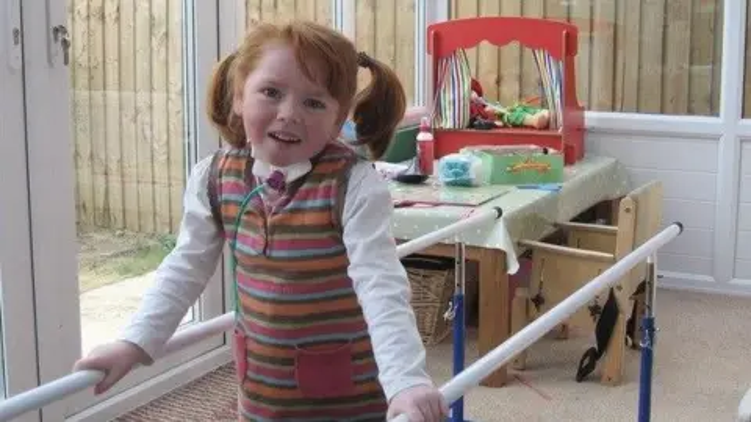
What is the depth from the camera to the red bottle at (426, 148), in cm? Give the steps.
Edges: (426, 115), (426, 175)
True span parallel to the image plane ≈ 21.0 cm
Apparent span = 175 - 115 = 60 px
Focal length ≈ 1130 px
Depth = focal length · true span / apparent span = 1130 · 21.0 / 60 = 395.5 cm
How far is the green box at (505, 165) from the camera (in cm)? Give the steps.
Edges: (461, 153), (561, 153)
True span parallel to the image plane ≈ 33.1 cm
Apparent span = 561 - 461 = 100 px
Depth = focal length · true span / apparent span = 1130 · 33.1 / 100 = 374.0 cm
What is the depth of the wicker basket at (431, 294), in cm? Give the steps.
Edges: (417, 254), (438, 343)
True span parallel to the image plane ≈ 28.8 cm
Apparent span = √((438 - 417)² + (343 - 254)²) = 91 px
Depth = focal length · true span / apparent span = 1130 · 28.8 / 91 = 357.6 cm
